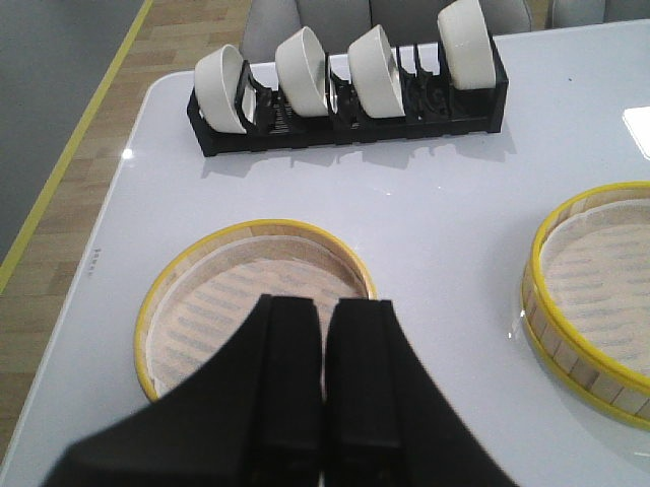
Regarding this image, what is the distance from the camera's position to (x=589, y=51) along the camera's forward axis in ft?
2.426

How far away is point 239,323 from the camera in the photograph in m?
0.485

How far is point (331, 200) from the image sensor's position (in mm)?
613

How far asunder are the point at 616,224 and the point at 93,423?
536 millimetres

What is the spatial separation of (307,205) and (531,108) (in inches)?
13.15

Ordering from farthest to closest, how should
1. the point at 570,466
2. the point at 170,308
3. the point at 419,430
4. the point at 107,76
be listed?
1. the point at 107,76
2. the point at 170,308
3. the point at 570,466
4. the point at 419,430

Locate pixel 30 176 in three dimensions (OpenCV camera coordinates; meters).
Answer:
(-1.132, -0.173, 1.929)

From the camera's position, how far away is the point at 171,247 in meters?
0.596

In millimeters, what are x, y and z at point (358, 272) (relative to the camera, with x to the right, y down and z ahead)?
(31, 49, 473)

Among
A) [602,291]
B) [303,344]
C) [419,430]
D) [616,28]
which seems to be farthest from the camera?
[616,28]

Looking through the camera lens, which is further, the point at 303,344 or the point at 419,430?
the point at 303,344

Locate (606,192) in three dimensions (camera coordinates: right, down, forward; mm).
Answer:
(272, -28, 486)

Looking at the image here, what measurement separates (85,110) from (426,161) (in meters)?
2.113

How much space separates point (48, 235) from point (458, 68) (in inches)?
67.19

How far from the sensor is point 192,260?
512 mm

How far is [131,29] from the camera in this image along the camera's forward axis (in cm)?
273.1

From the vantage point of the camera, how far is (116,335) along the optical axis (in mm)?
526

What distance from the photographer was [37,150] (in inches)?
78.19

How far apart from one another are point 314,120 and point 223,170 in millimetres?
140

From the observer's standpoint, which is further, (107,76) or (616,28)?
(107,76)

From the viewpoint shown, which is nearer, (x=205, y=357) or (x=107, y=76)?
(x=205, y=357)

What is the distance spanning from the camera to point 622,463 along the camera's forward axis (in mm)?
390

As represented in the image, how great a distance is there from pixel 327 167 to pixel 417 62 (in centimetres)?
20.3
